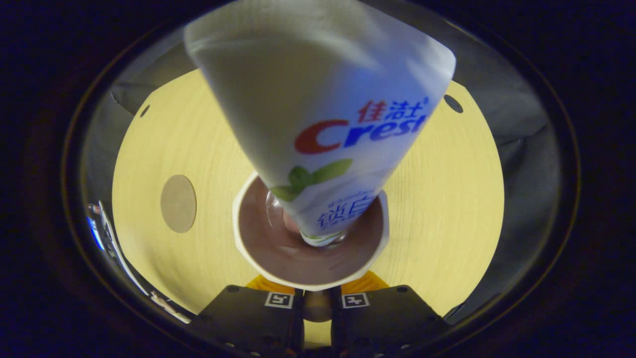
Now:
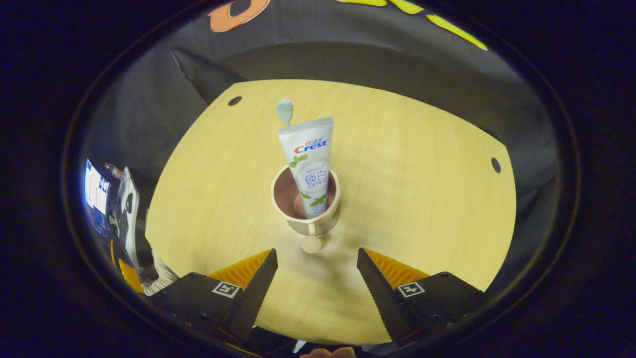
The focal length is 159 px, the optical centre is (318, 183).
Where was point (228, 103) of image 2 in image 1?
[141, 115]
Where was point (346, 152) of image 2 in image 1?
[211, 131]
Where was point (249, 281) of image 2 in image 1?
on the gripper
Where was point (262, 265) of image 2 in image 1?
on the gripper
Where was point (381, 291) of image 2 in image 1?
on the gripper
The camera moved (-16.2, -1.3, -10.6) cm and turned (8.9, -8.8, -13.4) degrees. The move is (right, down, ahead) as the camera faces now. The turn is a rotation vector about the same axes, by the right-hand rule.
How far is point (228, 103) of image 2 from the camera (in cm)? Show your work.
Same point in image 1: (141, 115)
Lens distortion: too large to triangulate
Depth ≈ 42.4 cm
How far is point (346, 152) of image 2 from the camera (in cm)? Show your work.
Same point in image 1: (211, 131)
Lens distortion: too large to triangulate
Depth ≈ 31.9 cm
